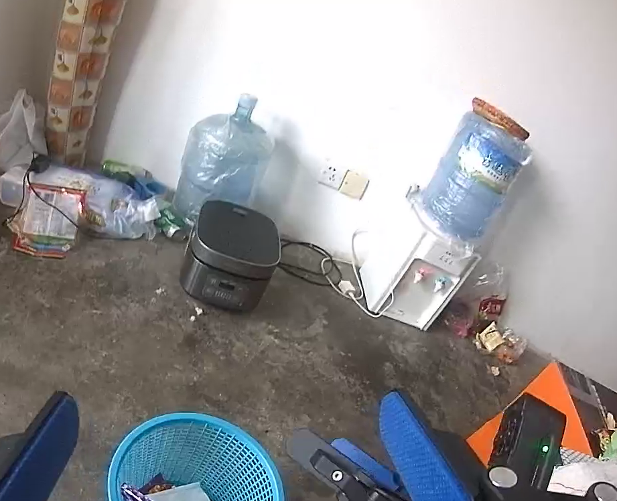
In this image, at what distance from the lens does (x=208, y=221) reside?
1.061 meters

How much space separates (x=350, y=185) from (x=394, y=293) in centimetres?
41.3

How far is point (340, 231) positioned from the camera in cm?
158.2

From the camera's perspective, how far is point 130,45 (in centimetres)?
122.4

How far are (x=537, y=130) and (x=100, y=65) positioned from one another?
1.566m

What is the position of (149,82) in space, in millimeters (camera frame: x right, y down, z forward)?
(-537, -611, 1296)

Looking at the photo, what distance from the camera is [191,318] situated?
3.376ft

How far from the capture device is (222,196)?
1.250 meters

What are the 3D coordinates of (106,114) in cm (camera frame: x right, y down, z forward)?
(-72.9, -53.0, 135.1)

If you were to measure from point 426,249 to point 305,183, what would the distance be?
0.493 m

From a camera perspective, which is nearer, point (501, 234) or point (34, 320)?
point (34, 320)

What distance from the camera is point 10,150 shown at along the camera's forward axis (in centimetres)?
103.3

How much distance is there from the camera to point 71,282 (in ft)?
3.039

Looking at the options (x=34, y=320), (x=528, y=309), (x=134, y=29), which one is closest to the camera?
(x=34, y=320)

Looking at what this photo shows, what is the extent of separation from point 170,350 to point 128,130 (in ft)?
2.976

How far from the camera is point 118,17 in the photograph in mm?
1068

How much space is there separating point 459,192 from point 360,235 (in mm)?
466

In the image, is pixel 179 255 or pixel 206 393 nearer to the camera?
pixel 206 393

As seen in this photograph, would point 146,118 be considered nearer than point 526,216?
Yes

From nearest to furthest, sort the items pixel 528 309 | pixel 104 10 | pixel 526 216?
pixel 104 10
pixel 526 216
pixel 528 309

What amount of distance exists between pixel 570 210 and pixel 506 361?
27.29 inches

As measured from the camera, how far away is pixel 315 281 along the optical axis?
142.7cm

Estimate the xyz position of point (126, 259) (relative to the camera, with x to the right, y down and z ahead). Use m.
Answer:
(-0.516, 0.021, 1.093)
